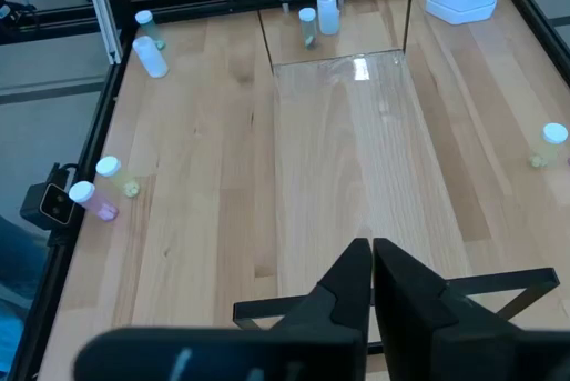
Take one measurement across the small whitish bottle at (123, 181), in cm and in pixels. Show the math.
True size ≈ 6.7 cm
Opposite edges: (101, 159), (136, 194)
Size in pixels = √((136 - 101)² + (194 - 159)²) = 49 px
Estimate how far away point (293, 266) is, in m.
0.375
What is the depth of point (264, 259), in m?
0.429
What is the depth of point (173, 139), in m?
0.544
